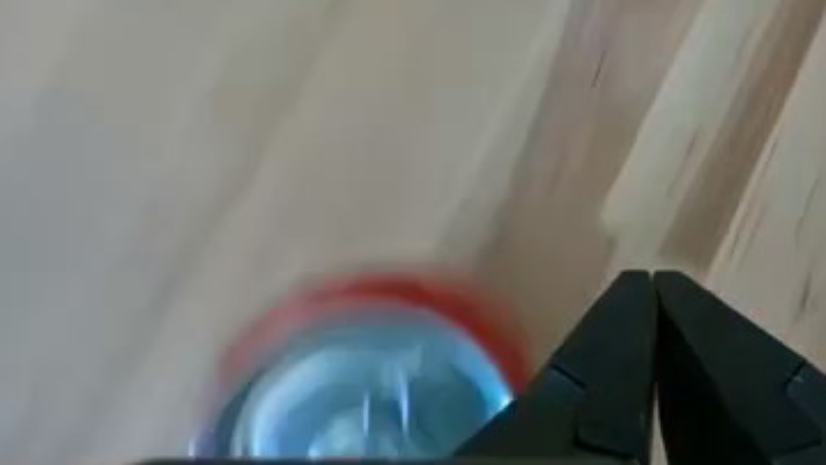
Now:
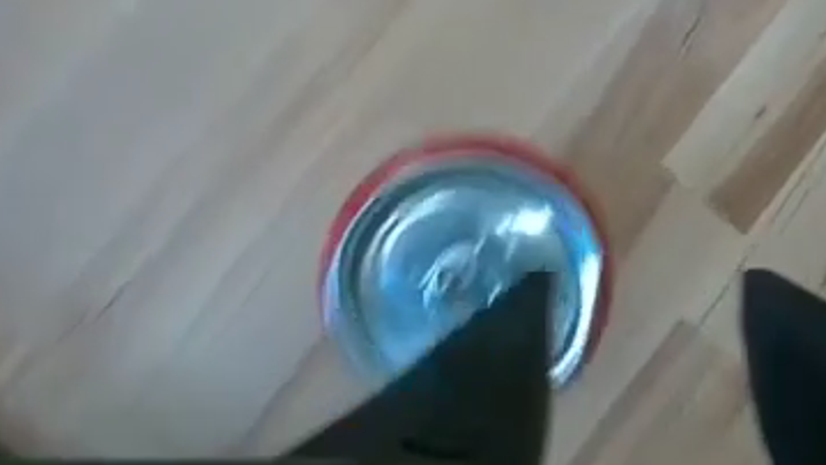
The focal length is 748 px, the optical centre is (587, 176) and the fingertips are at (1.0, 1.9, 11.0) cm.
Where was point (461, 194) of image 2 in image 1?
[335, 356]
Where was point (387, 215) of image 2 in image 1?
[253, 394]
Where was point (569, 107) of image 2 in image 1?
[483, 184]
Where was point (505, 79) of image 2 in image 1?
[406, 171]
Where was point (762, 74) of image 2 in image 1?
[687, 98]
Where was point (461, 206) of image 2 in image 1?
[337, 370]
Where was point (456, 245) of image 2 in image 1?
[338, 418]
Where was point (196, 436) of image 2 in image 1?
out of view
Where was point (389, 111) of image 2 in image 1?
[284, 242]
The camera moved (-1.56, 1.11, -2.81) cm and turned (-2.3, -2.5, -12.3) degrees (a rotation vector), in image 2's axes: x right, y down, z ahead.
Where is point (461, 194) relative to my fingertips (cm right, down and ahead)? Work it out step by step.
Match in image 1: (335, 356)
Lens distortion: small
Without the rotation = (335, 356) rotated by (2.3, 2.5, 12.3) degrees = (344, 269)
Shift in x = 344 - 461 = -117 px
Pixels from centre = 344 - 587 = -243 px
Depth = (focal length · move right - pixels from centre · move ahead) / shift = (748 · (-1.56) - (-243) · (-2.81)) / (-117) = (-1166.88 - 682.83) / (-117) = -1849.71 / (-117) = 15.8 cm
Right of the camera = (x - centre x) · depth / focal length = (461 - 587) · 15.8 / 748 = -2.7 cm
Down from the camera = (y - centre y) · depth / focal length = (194 - 176) · 15.8 / 748 = 0.4 cm
Offset = (right, down, depth) - fingertips = (-2.7, 0.4, 15.8) - (1.0, 1.9, 11.0) = (-3.7, -1.5, 4.8) cm
Between the fingers? no
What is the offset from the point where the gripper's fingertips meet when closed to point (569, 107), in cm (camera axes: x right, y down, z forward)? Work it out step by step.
Match in image 1: (483, 184)
Lens distortion: small
Without the rotation = (483, 184) rotated by (2.3, 2.5, 12.3) degrees = (520, 135)
Shift in x = 520 - 569 = -49 px
Pixels from centre = 520 - 587 = -67 px
Depth = (focal length · move right - pixels from centre · move ahead) / shift = (748 · (-1.56) - (-67) · (-2.81)) / (-49) = (-1166.88 - 188.27) / (-49) = -1355.15 / (-49) = 27.7 cm
Right of the camera = (x - centre x) · depth / focal length = (569 - 587) · 27.7 / 748 = -0.7 cm
Down from the camera = (y - centre y) · depth / focal length = (107 - 176) · 27.7 / 748 = -2.6 cm
Offset = (right, down, depth) - fingertips = (-0.7, -2.6, 27.7) - (1.0, 1.9, 11.0) = (-1.7, -4.5, 16.7) cm
Between the fingers? no
